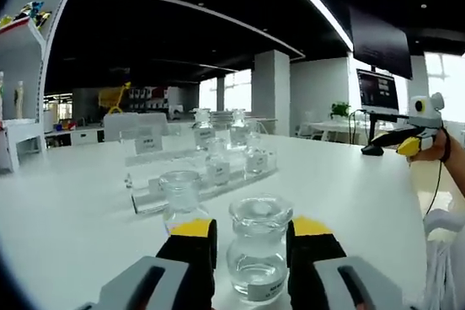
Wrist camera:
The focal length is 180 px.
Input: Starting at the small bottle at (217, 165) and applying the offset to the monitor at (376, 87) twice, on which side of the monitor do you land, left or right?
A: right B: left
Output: A
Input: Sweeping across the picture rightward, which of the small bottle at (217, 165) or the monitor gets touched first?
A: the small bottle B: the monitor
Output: A
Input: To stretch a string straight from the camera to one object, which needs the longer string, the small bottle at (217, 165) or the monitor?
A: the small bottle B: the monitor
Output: B
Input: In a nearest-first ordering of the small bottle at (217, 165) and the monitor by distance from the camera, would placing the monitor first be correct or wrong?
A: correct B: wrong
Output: B
